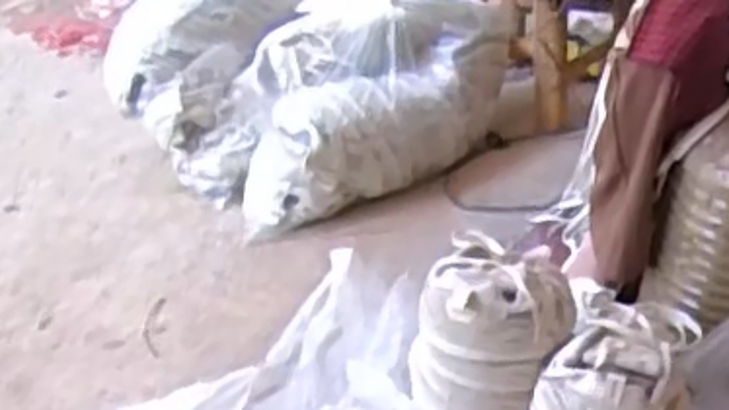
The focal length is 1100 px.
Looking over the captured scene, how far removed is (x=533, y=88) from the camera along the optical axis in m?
1.83

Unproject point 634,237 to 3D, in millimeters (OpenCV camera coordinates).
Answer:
(312, 38, 1278)

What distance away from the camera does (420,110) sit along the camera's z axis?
5.336 feet

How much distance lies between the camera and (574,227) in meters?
1.53

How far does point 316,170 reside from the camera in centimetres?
158.6

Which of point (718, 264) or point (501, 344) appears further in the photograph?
point (718, 264)

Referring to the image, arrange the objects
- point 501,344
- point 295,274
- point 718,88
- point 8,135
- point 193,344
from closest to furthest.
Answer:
point 501,344 < point 718,88 < point 193,344 < point 295,274 < point 8,135

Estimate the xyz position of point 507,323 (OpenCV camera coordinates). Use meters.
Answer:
(0.133, 0.110, 1.021)

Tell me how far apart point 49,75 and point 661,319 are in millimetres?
1487

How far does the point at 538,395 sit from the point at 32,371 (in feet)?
2.27

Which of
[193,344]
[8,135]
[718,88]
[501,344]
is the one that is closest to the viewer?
[501,344]

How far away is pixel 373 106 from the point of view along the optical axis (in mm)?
1592

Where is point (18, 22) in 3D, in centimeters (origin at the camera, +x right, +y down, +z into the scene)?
(-74.1, -38.8, 236.9)

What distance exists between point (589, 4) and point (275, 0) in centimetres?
65.9

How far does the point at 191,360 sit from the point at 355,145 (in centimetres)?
39.9

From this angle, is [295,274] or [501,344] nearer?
[501,344]

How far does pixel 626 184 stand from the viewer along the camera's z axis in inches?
49.59

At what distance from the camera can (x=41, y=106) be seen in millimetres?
2059

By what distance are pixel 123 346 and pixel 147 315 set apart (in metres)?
0.07

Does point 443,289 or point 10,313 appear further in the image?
point 10,313

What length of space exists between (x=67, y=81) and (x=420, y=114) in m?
0.88

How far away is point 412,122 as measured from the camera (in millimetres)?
1622

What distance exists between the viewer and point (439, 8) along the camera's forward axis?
68.98 inches
